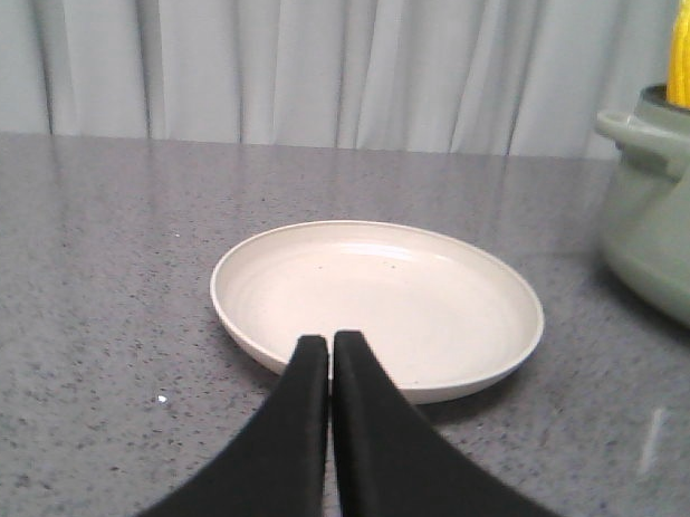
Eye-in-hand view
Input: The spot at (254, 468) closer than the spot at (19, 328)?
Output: yes
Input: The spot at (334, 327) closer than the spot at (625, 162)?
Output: yes
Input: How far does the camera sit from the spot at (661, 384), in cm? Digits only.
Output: 32.1
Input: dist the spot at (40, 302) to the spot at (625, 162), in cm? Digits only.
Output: 39.5
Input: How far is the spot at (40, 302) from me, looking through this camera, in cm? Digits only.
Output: 34.4
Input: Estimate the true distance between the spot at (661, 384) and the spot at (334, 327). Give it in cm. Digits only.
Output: 18.5
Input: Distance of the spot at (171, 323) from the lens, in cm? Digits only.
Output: 33.3
